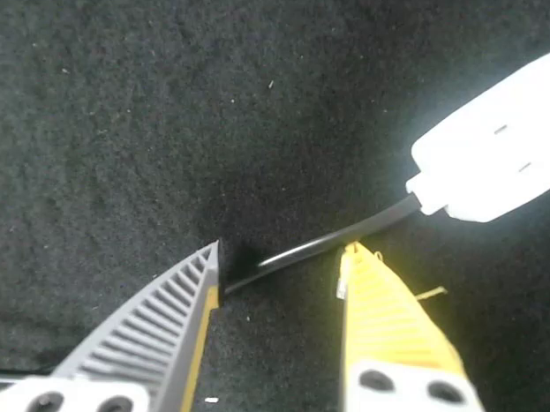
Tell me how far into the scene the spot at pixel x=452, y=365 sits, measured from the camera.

3.1 inches.

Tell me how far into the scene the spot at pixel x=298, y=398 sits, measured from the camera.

5.0 inches.

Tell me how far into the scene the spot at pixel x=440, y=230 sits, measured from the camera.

4.9 inches.

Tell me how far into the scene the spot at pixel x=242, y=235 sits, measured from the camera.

4.9 inches.

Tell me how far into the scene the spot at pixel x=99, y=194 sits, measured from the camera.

4.9 inches.

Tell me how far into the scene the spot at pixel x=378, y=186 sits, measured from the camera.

4.9 inches.

